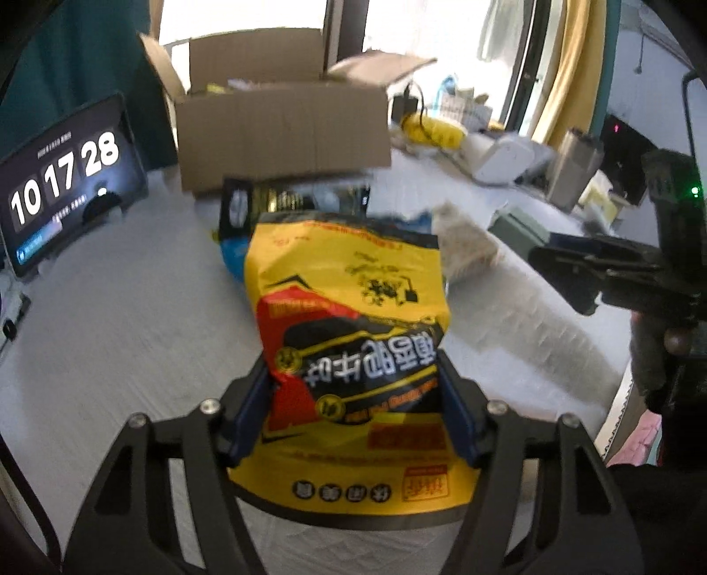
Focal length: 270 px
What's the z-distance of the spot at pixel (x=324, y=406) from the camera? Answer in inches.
about 3.4 inches

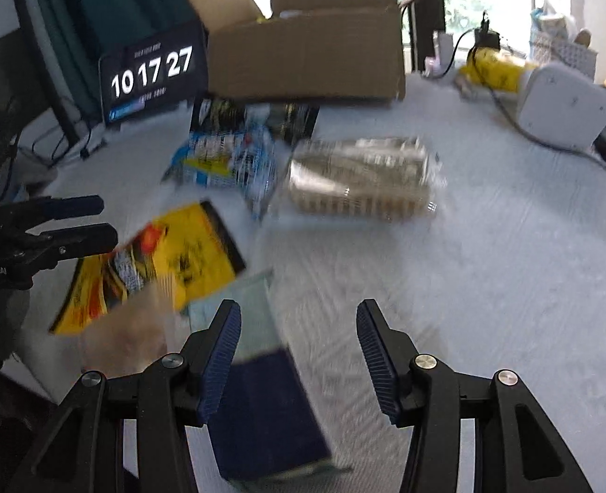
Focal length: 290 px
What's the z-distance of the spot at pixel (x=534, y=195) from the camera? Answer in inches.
about 7.2 inches

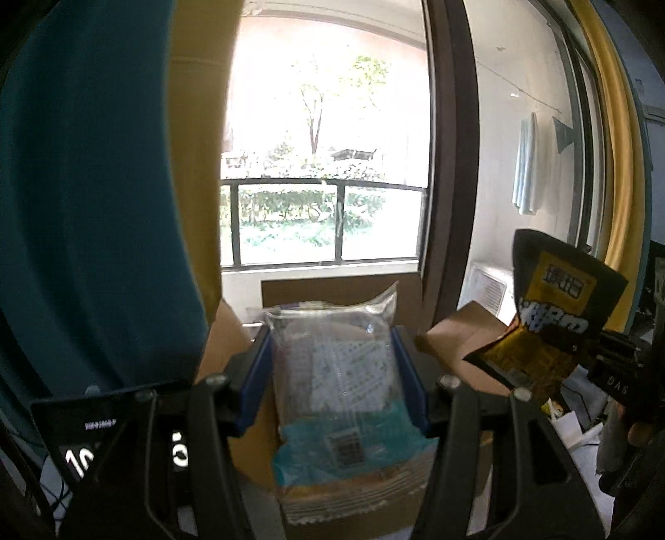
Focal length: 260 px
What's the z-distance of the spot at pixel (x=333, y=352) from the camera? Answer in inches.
about 4.8 inches

